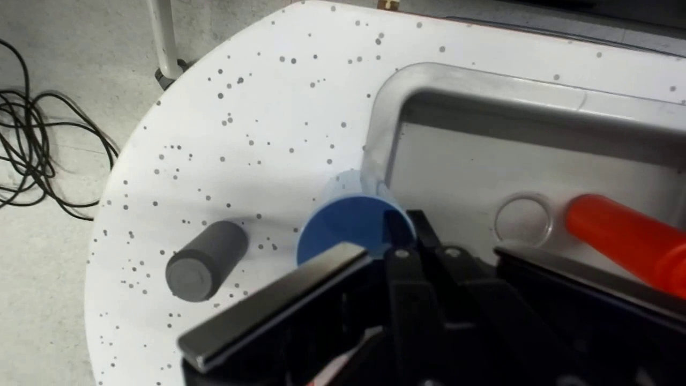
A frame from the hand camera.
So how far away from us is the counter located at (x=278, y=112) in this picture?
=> 23.0 cm
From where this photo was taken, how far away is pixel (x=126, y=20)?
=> 80.1 cm
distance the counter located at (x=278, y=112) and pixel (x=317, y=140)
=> 2.8 cm
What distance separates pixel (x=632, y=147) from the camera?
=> 27.8 cm
